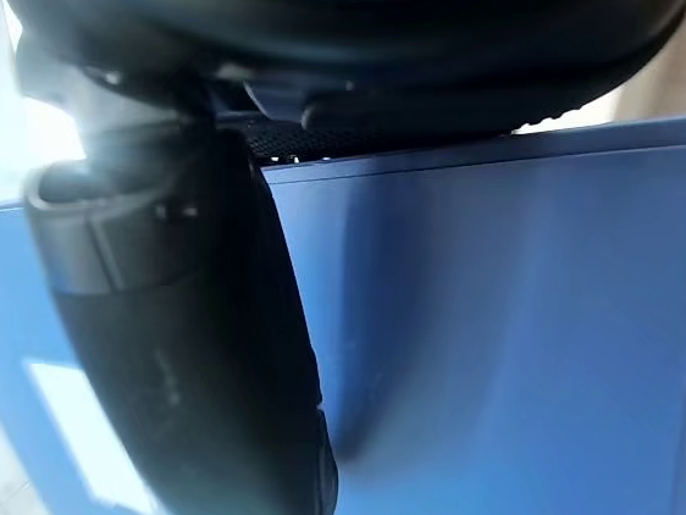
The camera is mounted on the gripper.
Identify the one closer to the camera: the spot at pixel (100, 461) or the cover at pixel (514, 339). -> cover at pixel (514, 339)
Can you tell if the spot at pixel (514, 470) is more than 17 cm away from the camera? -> No
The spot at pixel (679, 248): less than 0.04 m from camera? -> No
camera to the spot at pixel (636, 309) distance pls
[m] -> 0.072
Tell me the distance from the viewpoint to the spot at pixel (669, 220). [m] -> 0.067
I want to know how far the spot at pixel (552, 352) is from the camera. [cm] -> 8.0
